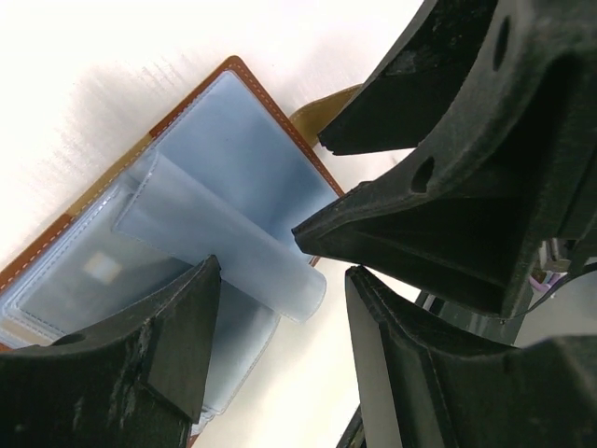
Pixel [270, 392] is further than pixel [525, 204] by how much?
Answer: My estimate is 0.112m.
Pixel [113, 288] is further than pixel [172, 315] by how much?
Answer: My estimate is 0.039m.
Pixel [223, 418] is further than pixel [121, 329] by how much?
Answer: My estimate is 0.092m.
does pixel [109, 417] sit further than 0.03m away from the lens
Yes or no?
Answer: yes
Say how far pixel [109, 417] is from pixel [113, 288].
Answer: ~0.077m
